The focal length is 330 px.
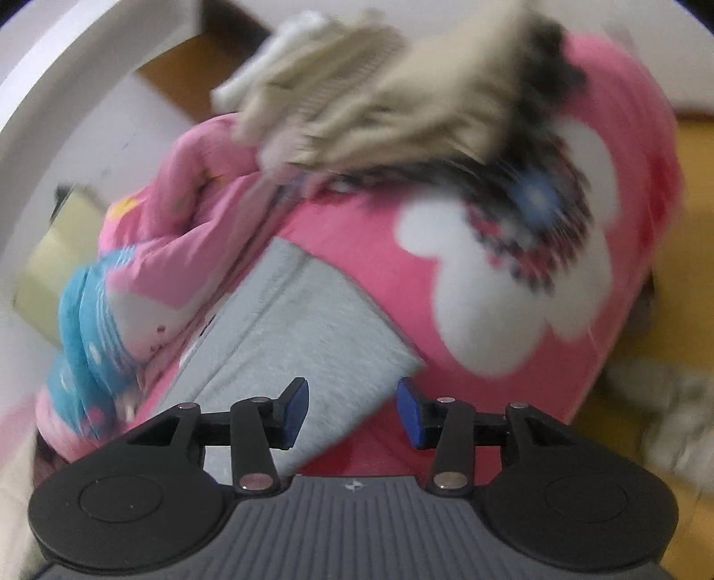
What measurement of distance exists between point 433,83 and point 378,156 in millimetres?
96

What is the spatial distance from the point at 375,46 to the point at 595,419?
71.2 cm

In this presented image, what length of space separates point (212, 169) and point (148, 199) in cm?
17.7

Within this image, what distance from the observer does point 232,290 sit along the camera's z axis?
2.222ft

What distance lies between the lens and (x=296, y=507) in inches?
1.87

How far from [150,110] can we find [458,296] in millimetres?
3054

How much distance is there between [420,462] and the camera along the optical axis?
203mm

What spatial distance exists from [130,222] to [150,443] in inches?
36.88

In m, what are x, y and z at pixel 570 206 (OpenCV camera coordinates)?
(0.172, -0.079, 0.215)

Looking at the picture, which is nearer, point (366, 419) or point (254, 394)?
point (366, 419)

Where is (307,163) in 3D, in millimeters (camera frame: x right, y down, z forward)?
(-46, -143, 311)

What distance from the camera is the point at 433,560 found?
0.037 m

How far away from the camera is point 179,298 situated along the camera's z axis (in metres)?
0.630

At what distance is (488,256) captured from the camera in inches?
8.49

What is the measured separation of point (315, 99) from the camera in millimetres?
336

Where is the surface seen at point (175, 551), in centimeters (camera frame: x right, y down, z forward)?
(-2.7, 3.7, 3.4)

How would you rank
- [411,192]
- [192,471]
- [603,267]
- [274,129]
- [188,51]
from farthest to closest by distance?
[188,51] → [274,129] → [411,192] → [603,267] → [192,471]

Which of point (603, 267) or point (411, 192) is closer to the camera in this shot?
point (603, 267)

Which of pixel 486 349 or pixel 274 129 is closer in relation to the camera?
pixel 486 349

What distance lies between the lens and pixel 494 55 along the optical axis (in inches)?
6.18

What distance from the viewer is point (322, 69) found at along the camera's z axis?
0.336 meters

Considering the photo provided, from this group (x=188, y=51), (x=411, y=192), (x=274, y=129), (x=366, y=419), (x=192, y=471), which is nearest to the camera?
(x=192, y=471)

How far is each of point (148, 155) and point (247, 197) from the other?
2.390 metres
